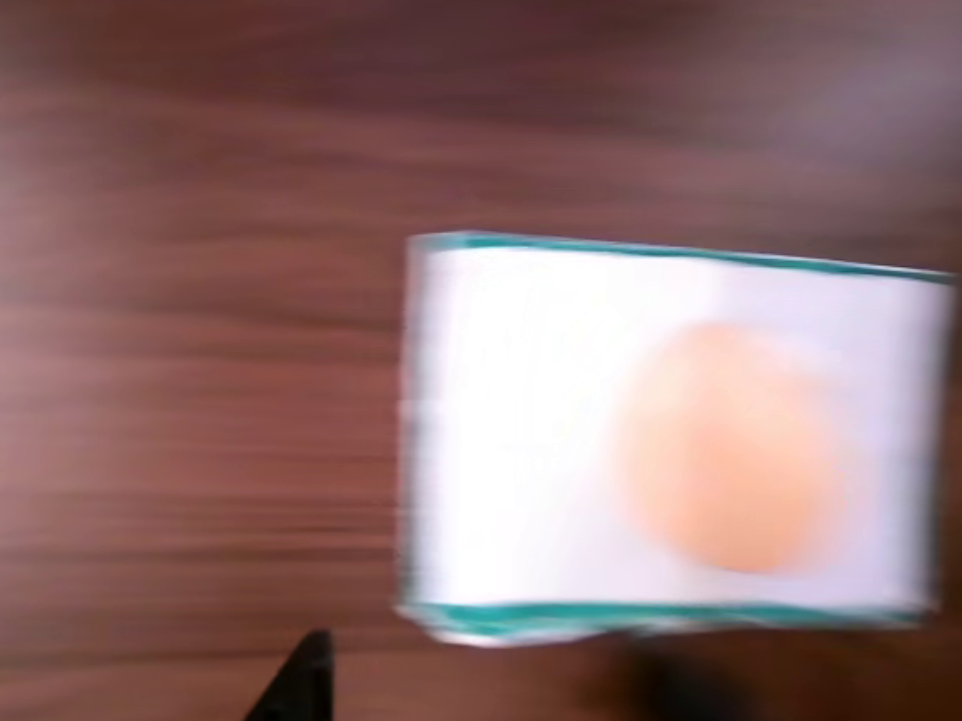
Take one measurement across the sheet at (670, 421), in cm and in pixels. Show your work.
Real size: about 13.8 cm
Edge pixels: (656, 632), (683, 249)
Apparent size = sqrt((683 - 656)^2 + (632 - 249)^2) = 384 px
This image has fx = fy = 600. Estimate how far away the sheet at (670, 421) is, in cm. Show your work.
Distance = focal length * real size / apparent size = 600 * 13.8 / 384 = 21.6 cm
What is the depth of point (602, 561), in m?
0.21
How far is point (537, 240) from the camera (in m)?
0.21
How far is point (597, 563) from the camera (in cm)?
21.0
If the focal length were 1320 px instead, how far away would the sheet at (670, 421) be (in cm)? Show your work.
Distance = focal length * real size / apparent size = 1320 * 13.8 / 384 = 47.4 cm
